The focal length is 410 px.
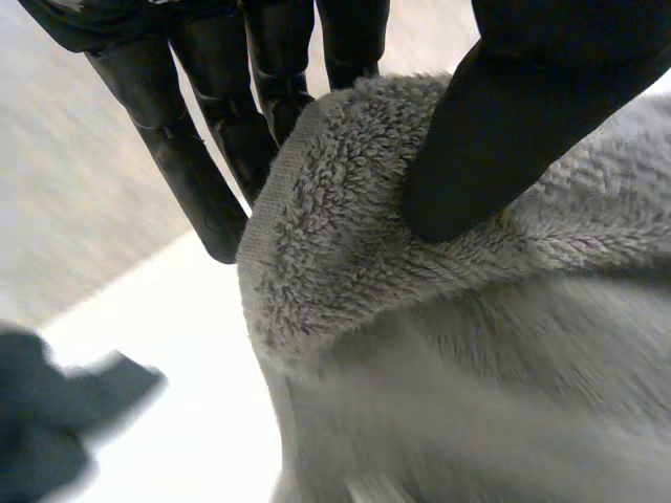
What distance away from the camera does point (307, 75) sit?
62.1cm

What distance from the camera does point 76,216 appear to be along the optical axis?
0.553 metres

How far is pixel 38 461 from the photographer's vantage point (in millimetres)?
239

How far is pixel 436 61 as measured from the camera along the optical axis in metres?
0.703

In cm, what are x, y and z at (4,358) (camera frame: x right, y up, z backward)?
(-23.5, -7.4, -28.9)

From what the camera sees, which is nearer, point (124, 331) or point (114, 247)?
point (124, 331)

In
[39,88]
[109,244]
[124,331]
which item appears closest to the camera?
[124,331]

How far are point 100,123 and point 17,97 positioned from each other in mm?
88

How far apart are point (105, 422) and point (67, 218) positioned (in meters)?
0.389

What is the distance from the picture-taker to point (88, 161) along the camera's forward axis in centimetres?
54.1

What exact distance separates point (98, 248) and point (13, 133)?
0.560 ft

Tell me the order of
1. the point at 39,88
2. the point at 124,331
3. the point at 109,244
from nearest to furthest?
the point at 124,331 → the point at 39,88 → the point at 109,244

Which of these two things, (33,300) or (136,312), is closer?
(136,312)

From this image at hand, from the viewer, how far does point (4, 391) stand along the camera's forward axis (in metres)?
0.262

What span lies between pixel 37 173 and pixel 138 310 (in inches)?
9.72

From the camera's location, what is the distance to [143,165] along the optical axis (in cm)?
56.8

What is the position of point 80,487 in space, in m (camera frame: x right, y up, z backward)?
(-0.156, -0.142, -0.248)

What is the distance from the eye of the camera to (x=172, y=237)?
612mm

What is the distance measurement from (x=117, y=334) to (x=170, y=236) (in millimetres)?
220

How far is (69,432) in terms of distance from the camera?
0.259 meters

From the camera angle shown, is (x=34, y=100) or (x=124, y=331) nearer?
(x=124, y=331)

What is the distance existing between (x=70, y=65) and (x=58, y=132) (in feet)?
0.276

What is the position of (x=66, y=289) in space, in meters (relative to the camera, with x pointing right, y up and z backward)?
(-0.380, -0.049, -0.574)
